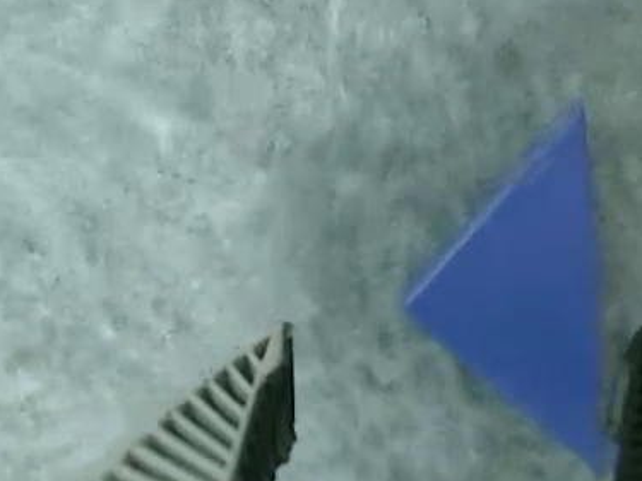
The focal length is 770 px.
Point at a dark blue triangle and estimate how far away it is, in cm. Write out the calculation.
Pixel: (511, 298)
Opposite edges: (407, 298), (600, 286)
Span in pixels = sqrt((600 - 407)^2 + (298 - 286)^2) = 193 px
Real span ≈ 3.3 cm
Distance = focal length * real span / span in pixels = 770 * 3.3 / 193 = 13.2 cm
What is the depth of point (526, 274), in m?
0.133
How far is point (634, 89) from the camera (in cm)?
14.0
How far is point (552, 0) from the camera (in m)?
0.138
